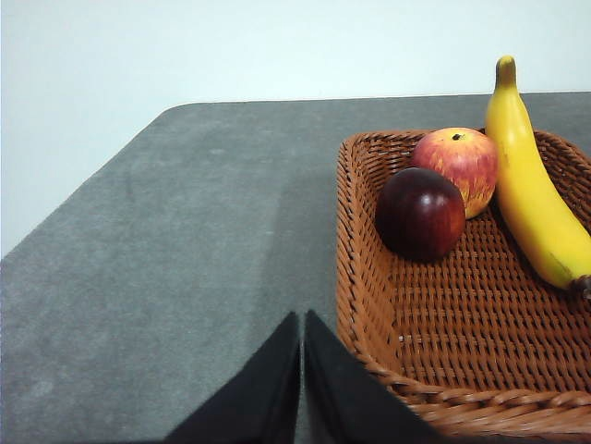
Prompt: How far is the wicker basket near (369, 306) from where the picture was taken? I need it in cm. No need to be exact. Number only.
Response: 22

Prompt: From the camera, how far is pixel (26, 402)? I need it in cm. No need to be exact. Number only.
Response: 24

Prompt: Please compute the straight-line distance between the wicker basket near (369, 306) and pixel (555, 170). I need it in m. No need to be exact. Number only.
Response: 0.23

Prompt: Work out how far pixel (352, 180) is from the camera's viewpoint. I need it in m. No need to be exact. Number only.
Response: 0.32

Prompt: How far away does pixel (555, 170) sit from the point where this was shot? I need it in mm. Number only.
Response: 352

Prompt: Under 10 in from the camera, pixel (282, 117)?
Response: no

